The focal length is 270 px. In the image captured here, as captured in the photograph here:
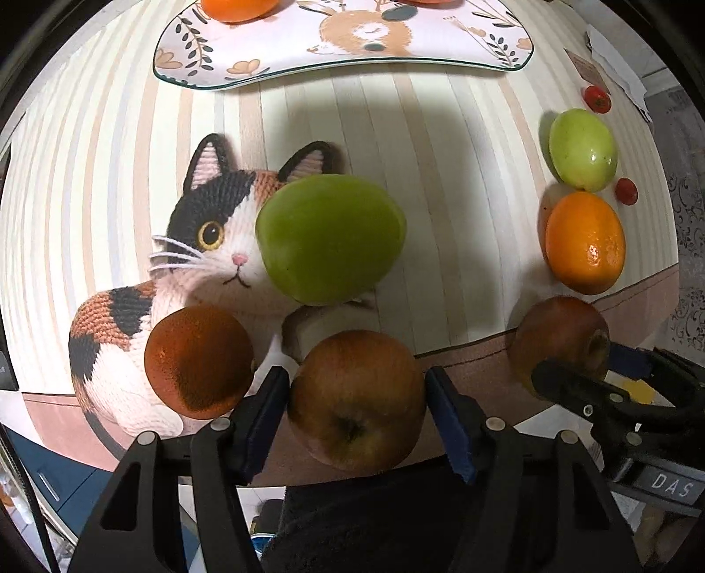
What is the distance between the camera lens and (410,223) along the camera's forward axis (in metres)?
0.14

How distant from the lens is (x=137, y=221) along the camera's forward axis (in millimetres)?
124

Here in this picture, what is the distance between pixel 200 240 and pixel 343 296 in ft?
0.30

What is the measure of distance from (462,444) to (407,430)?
24mm

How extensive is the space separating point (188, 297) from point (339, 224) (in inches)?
4.02

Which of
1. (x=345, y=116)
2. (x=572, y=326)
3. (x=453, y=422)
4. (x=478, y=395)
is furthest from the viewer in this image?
(x=478, y=395)

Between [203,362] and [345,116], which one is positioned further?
[345,116]

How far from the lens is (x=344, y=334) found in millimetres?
112

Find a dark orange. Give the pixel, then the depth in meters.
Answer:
[198, 361], 0.092 meters

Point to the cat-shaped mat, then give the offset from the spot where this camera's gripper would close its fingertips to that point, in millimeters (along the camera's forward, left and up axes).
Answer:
(206,220), offset (-2, 81, 79)

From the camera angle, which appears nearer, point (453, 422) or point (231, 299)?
point (453, 422)

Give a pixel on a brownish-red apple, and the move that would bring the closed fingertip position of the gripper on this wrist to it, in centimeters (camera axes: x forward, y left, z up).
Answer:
(357, 401), offset (-4.5, -0.1, 0.1)

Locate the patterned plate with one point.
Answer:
(440,39)

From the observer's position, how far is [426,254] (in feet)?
0.46

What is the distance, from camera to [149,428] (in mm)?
140

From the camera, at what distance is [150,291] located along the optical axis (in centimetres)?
13.0

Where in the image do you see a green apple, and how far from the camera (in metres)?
(331, 238), 0.089 metres

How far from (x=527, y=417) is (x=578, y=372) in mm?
99

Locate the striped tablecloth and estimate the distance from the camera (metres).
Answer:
(440, 146), 0.132 metres

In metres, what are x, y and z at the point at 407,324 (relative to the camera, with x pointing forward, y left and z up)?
(0.144, -0.029, -0.013)

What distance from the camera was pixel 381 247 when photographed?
0.318ft

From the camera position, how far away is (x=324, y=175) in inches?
3.77

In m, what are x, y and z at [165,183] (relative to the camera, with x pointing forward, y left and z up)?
(0.123, 0.114, 0.071)
